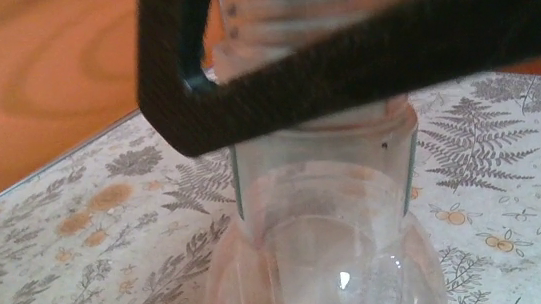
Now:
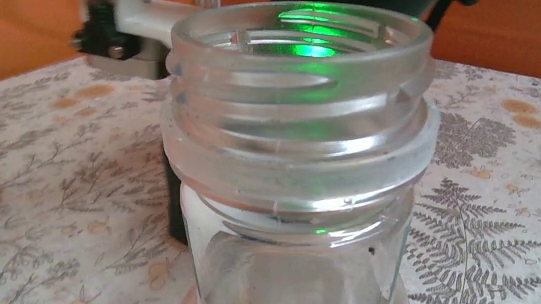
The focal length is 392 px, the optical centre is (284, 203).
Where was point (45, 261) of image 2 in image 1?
out of view
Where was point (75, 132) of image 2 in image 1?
[79, 280]
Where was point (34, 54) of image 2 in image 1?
[51, 142]
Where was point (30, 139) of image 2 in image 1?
[26, 299]
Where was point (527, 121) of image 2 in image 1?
out of view
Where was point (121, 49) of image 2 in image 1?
moved
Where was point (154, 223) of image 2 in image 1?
out of view
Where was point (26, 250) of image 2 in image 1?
out of view
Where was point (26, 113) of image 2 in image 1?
[29, 247]
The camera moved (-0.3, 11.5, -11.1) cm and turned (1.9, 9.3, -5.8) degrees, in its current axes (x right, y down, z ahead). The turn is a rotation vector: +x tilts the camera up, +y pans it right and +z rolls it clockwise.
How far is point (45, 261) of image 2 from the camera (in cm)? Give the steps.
In image 1: out of view, so can't triangulate
Depth by eye: about 23.5 cm
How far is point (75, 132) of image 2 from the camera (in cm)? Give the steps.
In image 1: (79, 280)
Lens distortion: small
Without the rotation = (79, 280) rotated by (-1.9, -9.3, 5.8) degrees = (-21, 276)
Shift in y = 276 - 132 = 144 px
Pixels from centre = 276 - 203 = 73 px
Depth = (focal length * move down - pixels from centre * move ahead) / shift = (392 * 11.5 - 73 * (-11.1)) / 144 = (4508 - (-810.3)) / 144 = 5318.3 / 144 = 36.9 cm
